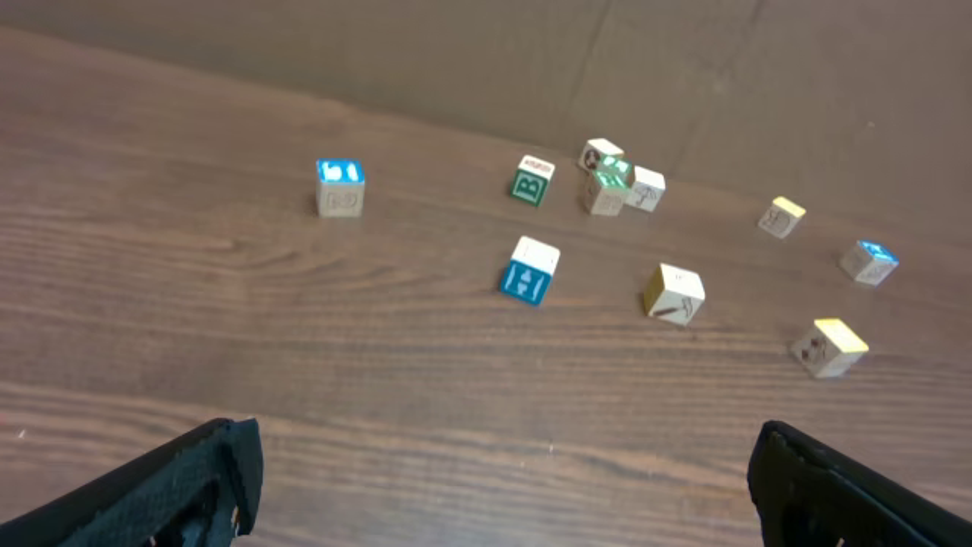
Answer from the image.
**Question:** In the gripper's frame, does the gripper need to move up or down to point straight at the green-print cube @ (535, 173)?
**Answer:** down

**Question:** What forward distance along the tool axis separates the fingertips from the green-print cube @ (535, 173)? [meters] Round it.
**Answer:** 0.36

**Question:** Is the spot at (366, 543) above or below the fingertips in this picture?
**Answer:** below

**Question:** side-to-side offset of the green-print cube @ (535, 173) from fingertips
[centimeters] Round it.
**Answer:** 4 right

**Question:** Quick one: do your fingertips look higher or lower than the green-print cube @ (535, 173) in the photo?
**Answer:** lower

